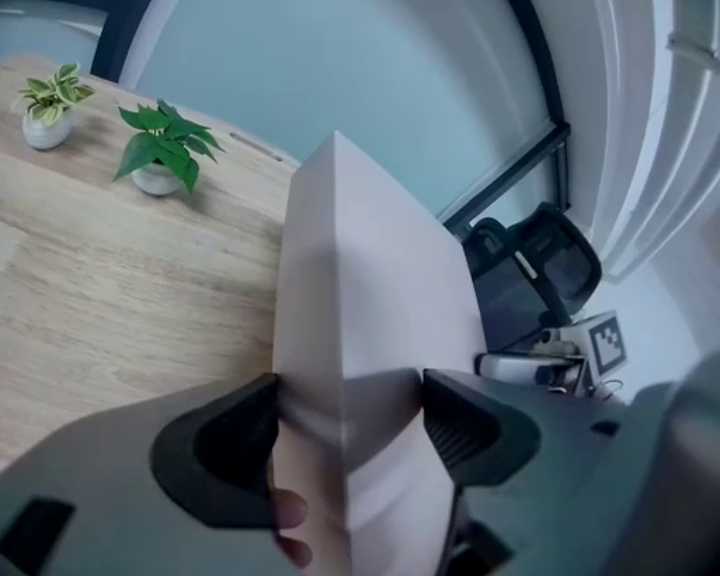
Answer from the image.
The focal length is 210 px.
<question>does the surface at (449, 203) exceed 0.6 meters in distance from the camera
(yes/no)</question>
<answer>yes</answer>
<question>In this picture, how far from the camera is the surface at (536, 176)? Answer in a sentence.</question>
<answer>It's 1.048 meters away.</answer>
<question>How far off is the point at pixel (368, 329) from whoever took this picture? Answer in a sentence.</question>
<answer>Its depth is about 0.082 meters.</answer>
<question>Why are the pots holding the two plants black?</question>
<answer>They aren't black; they're white.</answer>
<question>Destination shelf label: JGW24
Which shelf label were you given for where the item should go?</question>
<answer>JGW24</answer>
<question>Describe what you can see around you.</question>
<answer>A pale, flat-sided object is between the gripper's jaws, beside a light wooden table with two small potted plants on it. Behind are a pale blue surface with dark framing and a dark chair. Fingertips are visible near the bottom, and a black-and-white square marker is on the right.</answer>
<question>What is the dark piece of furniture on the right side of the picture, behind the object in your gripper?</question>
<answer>It is a black chair.</answer>
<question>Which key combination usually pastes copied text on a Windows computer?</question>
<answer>Ctrl+V</answer>
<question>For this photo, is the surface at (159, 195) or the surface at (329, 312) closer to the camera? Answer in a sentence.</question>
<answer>It's the surface at (329, 312).</answer>
